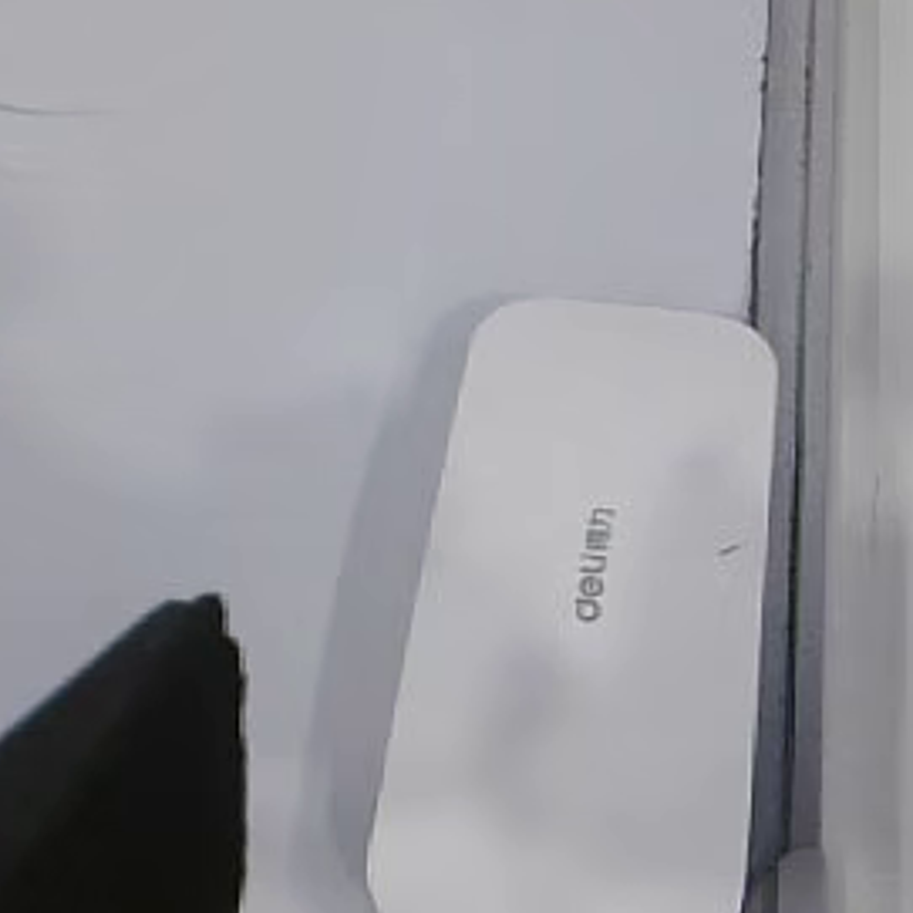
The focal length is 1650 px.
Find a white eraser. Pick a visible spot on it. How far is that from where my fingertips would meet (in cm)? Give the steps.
Where the fingertips would meet: at (652, 699), depth ≈ 12.1 cm
White eraser: at (584, 648), depth ≈ 28.3 cm
Forward = object depth − fingertip depth = 28.3 − 12.1 = 16.2 cm
Right of the fingertips ≈ -1.3 cm
Down from the fingertips ≈ 2.5 cm
Straight-line distance = √(forward² + right² + down²) = √(16.2² + (-1.3)² + 2.5²) = 16.4 cm
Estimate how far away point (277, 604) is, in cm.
32.1
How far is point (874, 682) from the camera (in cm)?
32.5
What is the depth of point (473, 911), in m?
0.262
